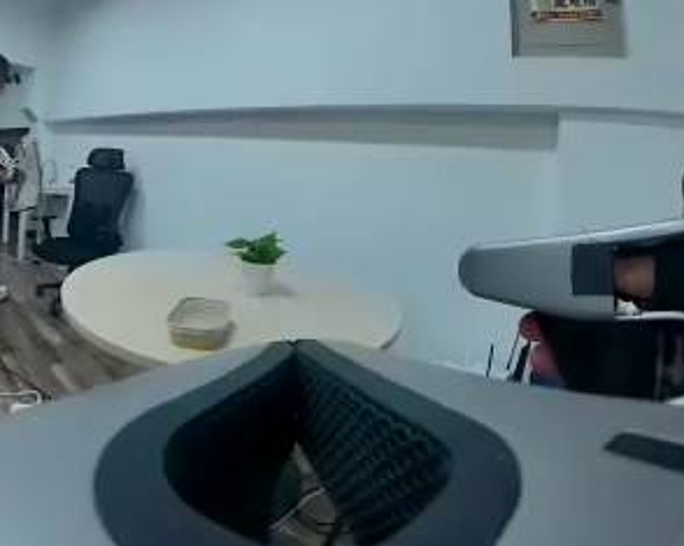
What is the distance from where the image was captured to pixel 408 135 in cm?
163.8

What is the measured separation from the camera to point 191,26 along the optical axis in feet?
6.09

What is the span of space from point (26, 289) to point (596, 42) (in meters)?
3.92

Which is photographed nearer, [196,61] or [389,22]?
[389,22]

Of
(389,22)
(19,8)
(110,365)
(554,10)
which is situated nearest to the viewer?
(554,10)

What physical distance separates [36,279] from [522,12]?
3.87 metres

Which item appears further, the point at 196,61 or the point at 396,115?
the point at 196,61

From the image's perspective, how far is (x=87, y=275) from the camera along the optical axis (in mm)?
905

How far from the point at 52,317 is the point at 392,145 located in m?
2.45

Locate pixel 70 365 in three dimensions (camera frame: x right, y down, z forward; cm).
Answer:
(-141.2, 58.9, 160.3)

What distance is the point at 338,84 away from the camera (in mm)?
1568

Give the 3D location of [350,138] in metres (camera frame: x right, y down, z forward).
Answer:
(0.056, -0.699, 1.751)

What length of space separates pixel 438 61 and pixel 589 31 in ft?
2.21

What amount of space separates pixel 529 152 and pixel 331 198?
3.265ft

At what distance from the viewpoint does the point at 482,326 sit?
169.2 cm

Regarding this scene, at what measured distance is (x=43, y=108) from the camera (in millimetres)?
2927

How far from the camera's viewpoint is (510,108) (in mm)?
1346

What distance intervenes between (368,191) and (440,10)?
951mm

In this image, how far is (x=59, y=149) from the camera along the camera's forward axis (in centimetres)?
298.7

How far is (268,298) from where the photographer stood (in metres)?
1.04

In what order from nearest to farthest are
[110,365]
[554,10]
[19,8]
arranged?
[554,10] → [110,365] → [19,8]

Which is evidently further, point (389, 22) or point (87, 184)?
point (87, 184)

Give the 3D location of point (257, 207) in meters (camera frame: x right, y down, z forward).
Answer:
(-0.507, -0.381, 2.041)
